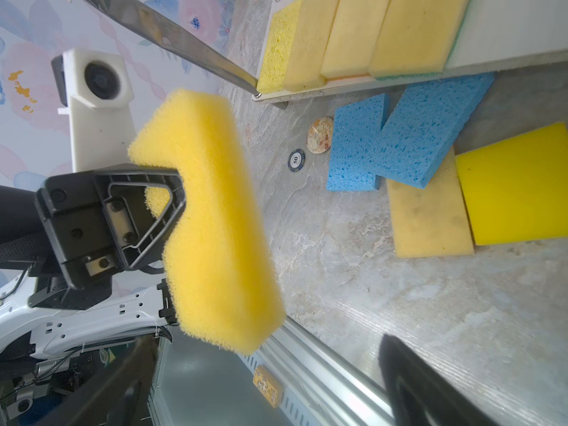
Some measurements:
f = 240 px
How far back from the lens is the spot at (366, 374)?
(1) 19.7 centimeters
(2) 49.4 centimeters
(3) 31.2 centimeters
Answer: 3
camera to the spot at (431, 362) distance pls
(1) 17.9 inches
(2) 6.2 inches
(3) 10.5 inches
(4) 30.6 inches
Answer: 3
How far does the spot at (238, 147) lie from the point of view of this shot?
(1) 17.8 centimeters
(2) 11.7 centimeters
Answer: 2
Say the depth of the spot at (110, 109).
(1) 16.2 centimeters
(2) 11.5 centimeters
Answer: 1
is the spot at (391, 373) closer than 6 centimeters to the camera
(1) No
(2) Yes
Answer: 1
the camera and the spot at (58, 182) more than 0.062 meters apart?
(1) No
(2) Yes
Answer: 2
